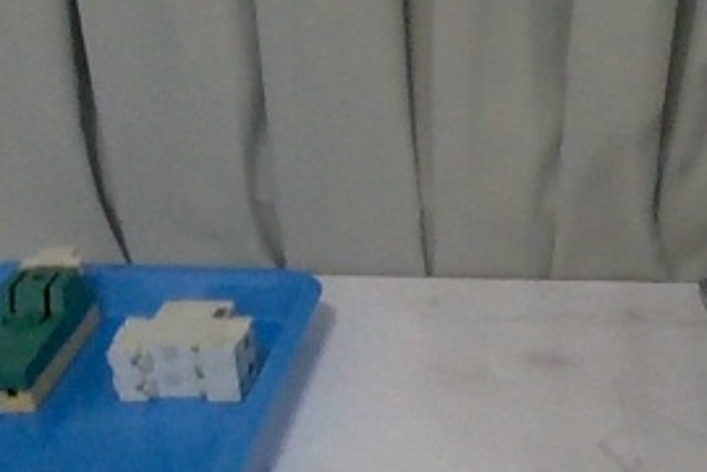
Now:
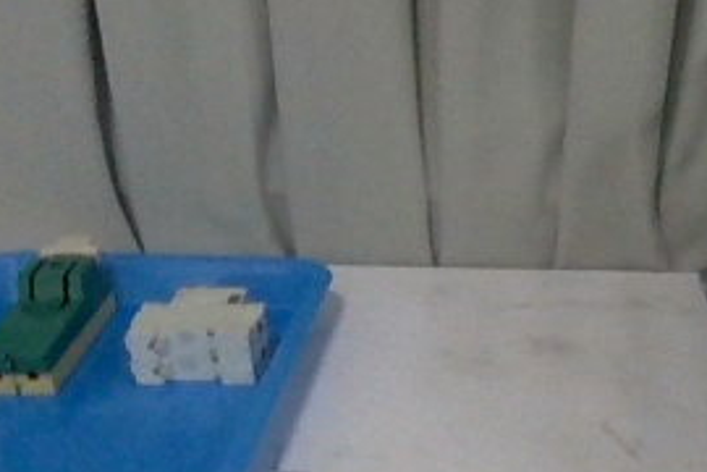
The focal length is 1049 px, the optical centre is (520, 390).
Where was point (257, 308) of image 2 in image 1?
[244, 321]
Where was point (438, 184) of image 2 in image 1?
[431, 194]
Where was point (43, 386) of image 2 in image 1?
[22, 403]
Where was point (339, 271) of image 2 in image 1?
[329, 282]
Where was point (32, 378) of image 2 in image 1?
[11, 395]
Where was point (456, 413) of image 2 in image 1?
[449, 431]
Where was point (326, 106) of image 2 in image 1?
[315, 113]
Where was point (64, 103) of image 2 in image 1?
[46, 110]
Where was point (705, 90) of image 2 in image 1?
[706, 97]
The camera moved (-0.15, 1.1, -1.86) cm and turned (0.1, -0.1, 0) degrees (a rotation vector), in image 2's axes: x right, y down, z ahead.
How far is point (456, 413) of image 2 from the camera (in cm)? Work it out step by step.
Match in image 1: (449, 431)
Lens distortion: small
Corrected for the turn = (449, 431) rotated by (-0.1, 0.1, 0) degrees = (451, 433)
Disparity in y = 433 - 413 = 20 px
Pixels from centre = 433 - 390 = 43 px
Depth = (focal length * move down - pixels from centre * move ahead) / disparity = (1049 * 1.1 - 43 * (-1.86)) / 20 = (1153.9 - (-79.98)) / 20 = 1233.88 / 20 = 61.7 cm
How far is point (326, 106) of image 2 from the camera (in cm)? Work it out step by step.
Match in image 1: (315, 113)
Lens distortion: small
Corrected for the turn = (315, 113) rotated by (-0.1, 0.1, 0) degrees = (317, 115)
Disparity in x = 317 - 326 = -9 px, too small to triangulate
Estimated depth ≈ 68.9 cm
